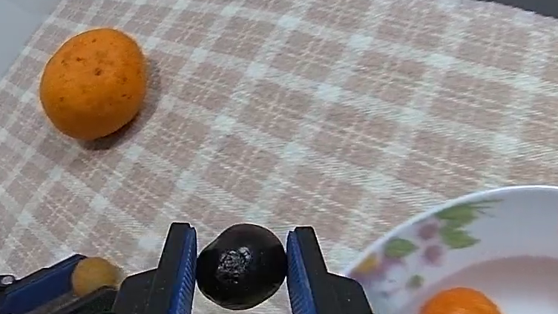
Input: To pick up the small dark round fruit near x=242, y=266, how wide is it across?
Options: 1.1 cm | 2.3 cm | 0.5 cm
Output: 2.3 cm
Input: how far away is the small dark round fruit near x=242, y=266 from the flowered white plate near x=551, y=256
Options: 7.6 cm | 12.3 cm | 32.5 cm | 20.0 cm
Output: 12.3 cm
Input: Identify whichever of the small dark round fruit near x=242, y=266 and the flowered white plate near x=551, y=256 lies farther from the camera.
Options: the flowered white plate | the small dark round fruit
Output: the flowered white plate
